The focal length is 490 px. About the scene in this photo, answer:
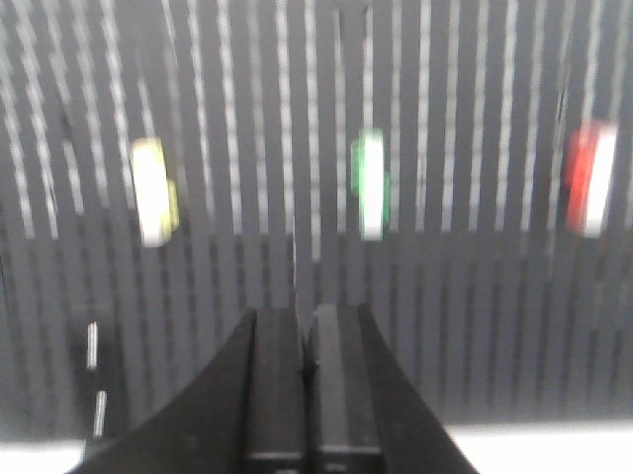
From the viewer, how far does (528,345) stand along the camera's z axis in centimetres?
31.7

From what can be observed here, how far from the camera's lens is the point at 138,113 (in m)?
0.286

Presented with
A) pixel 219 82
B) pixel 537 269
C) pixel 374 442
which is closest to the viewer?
pixel 374 442

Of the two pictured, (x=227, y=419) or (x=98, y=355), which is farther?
(x=98, y=355)

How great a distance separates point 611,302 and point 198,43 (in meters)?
0.301

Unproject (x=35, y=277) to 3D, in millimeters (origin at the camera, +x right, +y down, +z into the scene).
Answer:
(-169, 39, 303)

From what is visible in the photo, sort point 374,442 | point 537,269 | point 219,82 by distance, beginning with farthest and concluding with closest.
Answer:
point 537,269
point 219,82
point 374,442

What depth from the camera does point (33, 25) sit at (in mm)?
278

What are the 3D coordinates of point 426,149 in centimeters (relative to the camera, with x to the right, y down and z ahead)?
(7.2, -4.0, 29.2)

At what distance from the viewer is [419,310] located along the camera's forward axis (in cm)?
31.1

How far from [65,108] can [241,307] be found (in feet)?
0.520

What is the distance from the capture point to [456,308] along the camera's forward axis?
31.2 centimetres

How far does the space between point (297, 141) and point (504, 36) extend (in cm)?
13.4

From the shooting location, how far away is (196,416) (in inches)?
2.83

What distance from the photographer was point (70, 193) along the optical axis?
11.58 inches

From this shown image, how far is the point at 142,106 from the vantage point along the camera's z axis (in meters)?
0.285

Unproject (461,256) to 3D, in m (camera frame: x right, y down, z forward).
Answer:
(0.096, 0.025, 0.305)

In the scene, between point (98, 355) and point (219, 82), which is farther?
point (98, 355)

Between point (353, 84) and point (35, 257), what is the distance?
0.221m

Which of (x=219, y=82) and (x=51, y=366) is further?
(x=51, y=366)

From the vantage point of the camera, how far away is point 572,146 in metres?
0.293

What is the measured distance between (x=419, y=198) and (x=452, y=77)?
7.3 cm

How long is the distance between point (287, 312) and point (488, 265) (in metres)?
0.228
